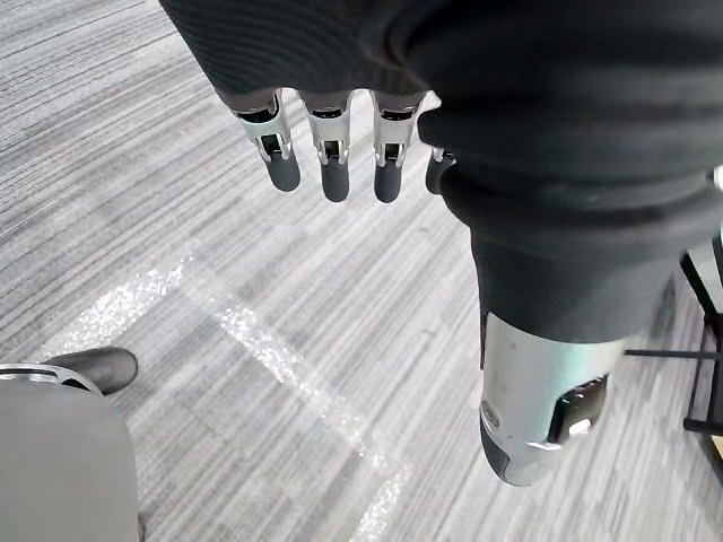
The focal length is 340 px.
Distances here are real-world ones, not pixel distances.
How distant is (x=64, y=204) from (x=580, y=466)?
4.438 ft

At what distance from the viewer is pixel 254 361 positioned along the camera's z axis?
0.58 meters

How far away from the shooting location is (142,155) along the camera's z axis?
54.7 centimetres

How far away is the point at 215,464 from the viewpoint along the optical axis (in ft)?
1.73

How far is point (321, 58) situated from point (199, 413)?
0.58 meters

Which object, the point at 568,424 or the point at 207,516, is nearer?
the point at 568,424

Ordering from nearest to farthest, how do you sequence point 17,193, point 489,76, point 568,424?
point 489,76 → point 568,424 → point 17,193

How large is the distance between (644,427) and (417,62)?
1.64 metres

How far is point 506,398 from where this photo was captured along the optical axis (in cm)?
8.4

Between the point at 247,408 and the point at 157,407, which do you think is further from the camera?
the point at 247,408

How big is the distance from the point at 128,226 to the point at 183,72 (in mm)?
297

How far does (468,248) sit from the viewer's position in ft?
2.85

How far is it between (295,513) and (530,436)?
2.056 ft

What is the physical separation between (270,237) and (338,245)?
13.6 centimetres

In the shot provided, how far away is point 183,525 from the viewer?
0.50 m

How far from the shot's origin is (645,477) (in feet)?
3.95

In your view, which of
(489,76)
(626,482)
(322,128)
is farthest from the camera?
(626,482)

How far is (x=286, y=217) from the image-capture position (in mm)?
642

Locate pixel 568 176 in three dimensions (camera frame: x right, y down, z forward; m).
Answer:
(0.030, -0.016, 0.052)

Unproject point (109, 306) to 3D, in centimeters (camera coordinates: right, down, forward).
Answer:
(-37.6, 3.6, 49.2)

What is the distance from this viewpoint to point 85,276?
484 millimetres

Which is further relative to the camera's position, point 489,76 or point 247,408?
point 247,408

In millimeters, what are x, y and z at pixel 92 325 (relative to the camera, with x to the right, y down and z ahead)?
(-390, 62, 480)
